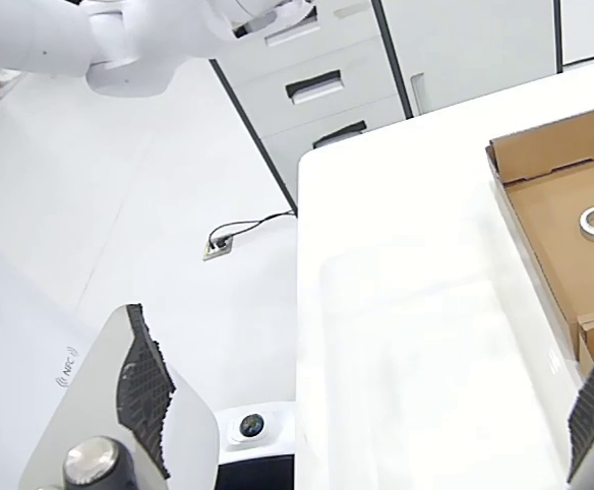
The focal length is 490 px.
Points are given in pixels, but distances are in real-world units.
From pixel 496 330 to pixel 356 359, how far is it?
16.1 cm

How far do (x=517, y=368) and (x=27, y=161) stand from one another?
12.482 feet

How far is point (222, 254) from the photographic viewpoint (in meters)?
1.990

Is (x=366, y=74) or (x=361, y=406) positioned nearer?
(x=361, y=406)

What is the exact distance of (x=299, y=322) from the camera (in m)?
0.625

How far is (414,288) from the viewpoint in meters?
0.587

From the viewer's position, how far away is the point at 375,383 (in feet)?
1.698

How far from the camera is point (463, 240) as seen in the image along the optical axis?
0.606 meters

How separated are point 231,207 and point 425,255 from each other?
5.416ft

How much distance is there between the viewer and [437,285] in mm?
576

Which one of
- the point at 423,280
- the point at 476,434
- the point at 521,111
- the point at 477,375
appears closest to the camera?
the point at 476,434

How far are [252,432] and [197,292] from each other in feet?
3.365

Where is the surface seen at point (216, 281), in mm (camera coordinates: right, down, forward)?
(-299, 135, 1897)

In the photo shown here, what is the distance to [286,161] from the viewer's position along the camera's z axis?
1.274 metres

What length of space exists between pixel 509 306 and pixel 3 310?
0.465 meters

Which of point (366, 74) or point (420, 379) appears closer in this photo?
point (420, 379)

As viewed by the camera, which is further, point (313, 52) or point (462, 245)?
point (313, 52)

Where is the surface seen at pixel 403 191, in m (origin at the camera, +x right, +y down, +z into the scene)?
(0.153, -0.081, 0.732)

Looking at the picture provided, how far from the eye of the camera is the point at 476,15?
98.1cm

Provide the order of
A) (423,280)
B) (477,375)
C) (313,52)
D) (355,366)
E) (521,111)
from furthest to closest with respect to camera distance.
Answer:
(313,52), (521,111), (423,280), (355,366), (477,375)

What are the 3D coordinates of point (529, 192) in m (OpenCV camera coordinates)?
(0.305, -0.073, 0.620)

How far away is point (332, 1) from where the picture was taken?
0.986 metres

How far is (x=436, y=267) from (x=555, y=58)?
741 millimetres
